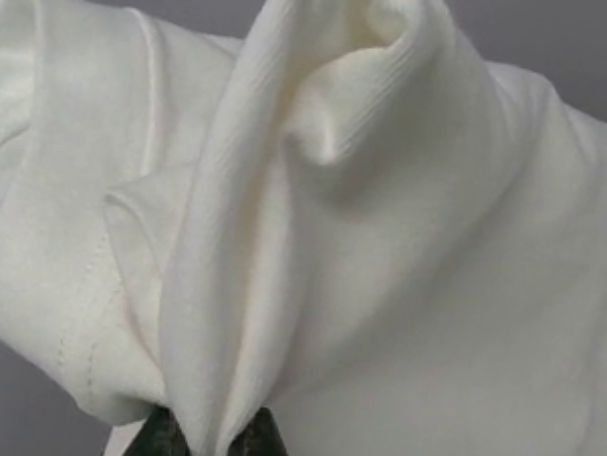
Please report the distance between the lens and the white t-shirt at (424, 247).
0.167 m

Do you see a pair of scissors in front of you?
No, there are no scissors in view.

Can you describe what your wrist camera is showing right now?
A piece of white fabric with stitched seams, which looks like a garment, fills most of the view and is bunched into thick folds. Dark gripper tips are at the bottom edge, where the folds come together. The background is plain grey.

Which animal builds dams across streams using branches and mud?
The beaver

